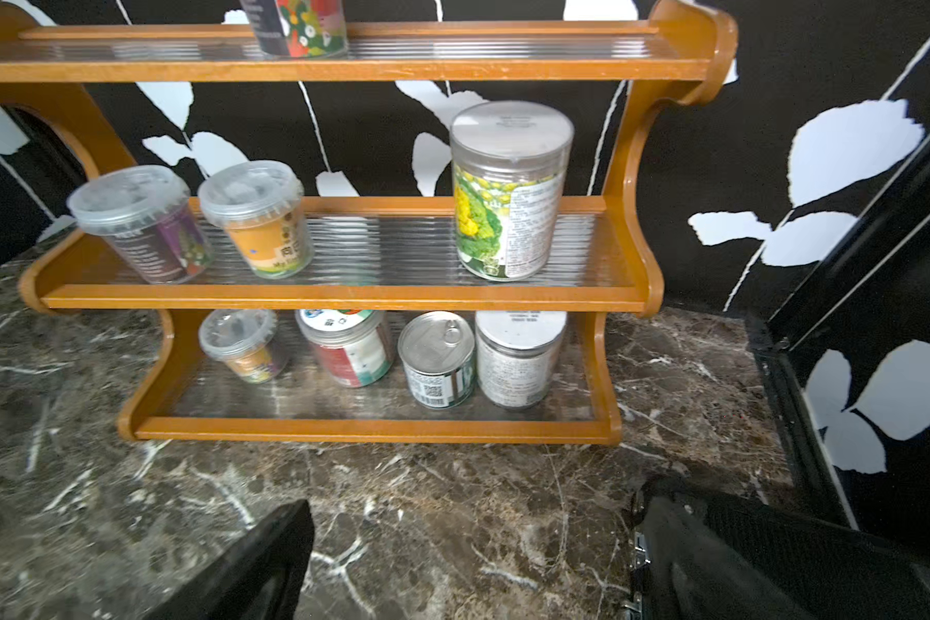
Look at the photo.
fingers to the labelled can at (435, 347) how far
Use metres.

Something like 0.250 m.

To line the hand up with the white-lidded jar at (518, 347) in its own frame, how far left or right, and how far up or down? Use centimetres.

It's 3.5 cm right and 6.4 cm down.

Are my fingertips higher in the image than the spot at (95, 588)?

Yes.

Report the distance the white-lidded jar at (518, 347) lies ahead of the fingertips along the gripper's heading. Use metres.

Estimated 0.190 m.

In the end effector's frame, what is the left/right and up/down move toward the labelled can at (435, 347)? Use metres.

Shift 0.040 m left and 0.088 m down.

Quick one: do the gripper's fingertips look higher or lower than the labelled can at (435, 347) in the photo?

The gripper's fingertips are lower in the photo.

